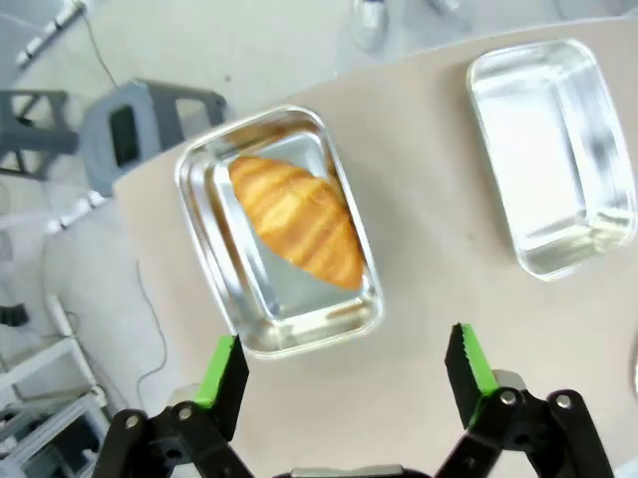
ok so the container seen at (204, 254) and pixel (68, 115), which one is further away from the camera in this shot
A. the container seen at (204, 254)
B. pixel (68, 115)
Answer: B. pixel (68, 115)
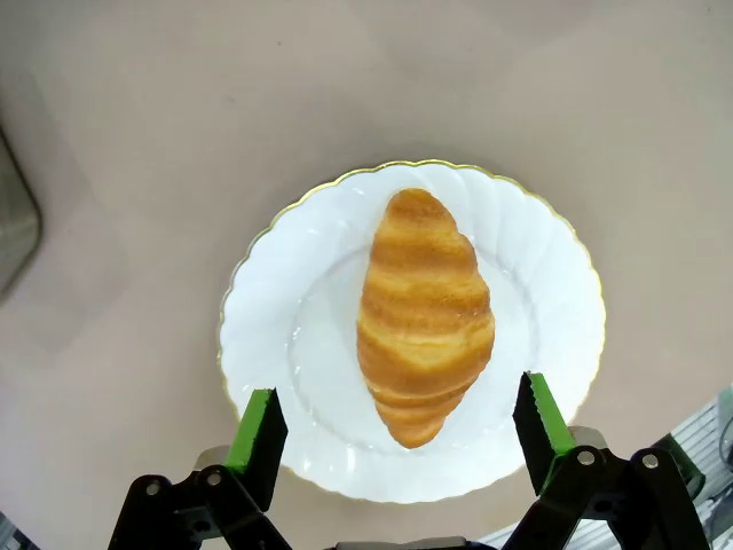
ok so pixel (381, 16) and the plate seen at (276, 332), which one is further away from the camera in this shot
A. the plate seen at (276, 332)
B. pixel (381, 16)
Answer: A. the plate seen at (276, 332)
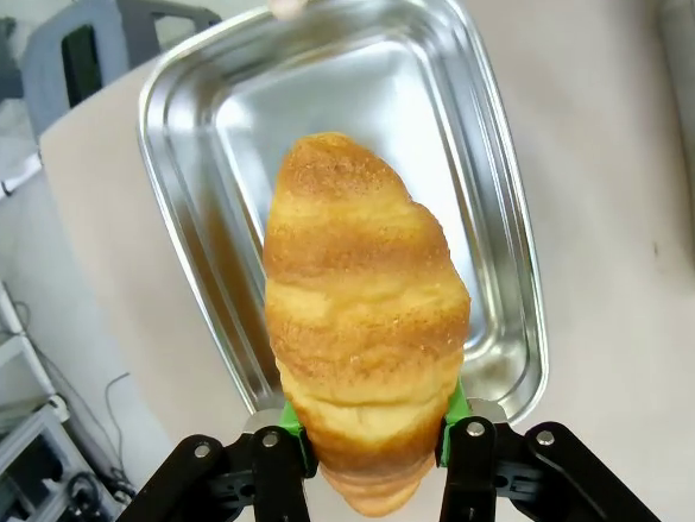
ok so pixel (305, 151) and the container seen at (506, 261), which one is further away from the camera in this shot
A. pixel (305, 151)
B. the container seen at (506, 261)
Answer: B. the container seen at (506, 261)
